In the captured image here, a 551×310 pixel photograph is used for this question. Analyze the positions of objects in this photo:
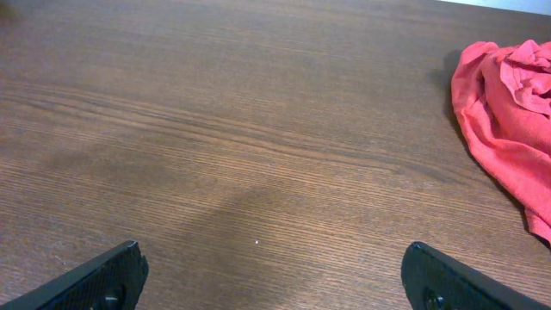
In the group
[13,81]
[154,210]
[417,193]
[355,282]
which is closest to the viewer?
[355,282]

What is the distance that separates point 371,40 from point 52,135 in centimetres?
41.1

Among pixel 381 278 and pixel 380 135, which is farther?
pixel 380 135

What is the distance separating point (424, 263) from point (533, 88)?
28.6 centimetres

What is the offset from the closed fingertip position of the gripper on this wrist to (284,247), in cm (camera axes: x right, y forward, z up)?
(0.9, 11.6, -3.6)

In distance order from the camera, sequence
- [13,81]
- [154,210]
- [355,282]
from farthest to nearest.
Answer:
[13,81]
[154,210]
[355,282]

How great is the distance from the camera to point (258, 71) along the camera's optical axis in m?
0.34

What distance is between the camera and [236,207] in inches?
8.99

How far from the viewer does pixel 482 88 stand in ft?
1.00

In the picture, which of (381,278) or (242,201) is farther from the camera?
(242,201)

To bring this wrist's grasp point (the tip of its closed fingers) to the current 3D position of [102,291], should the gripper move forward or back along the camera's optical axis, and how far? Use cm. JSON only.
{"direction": "back", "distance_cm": 2.2}

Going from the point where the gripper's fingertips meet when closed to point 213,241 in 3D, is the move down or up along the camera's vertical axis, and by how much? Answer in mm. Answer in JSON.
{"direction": "down", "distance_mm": 31}

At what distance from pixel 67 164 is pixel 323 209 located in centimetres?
22.6

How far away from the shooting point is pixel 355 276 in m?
0.20

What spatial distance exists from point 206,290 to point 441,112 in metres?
0.30

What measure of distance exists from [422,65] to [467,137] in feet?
0.46

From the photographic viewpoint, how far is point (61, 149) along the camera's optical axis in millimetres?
254

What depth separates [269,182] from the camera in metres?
0.24

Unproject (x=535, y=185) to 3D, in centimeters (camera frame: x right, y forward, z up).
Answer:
(22.6, 23.7, -2.7)

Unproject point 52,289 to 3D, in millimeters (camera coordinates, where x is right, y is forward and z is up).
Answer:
(-48, 60, -30)

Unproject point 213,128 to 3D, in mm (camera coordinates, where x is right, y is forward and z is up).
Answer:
(-60, 281, 25)

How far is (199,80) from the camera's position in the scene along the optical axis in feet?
1.07

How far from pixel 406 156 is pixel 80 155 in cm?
30.6

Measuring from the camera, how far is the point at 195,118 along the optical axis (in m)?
0.29

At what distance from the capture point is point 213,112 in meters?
0.29

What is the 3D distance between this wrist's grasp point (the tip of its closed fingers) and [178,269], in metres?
0.13

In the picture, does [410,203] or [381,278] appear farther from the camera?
[410,203]
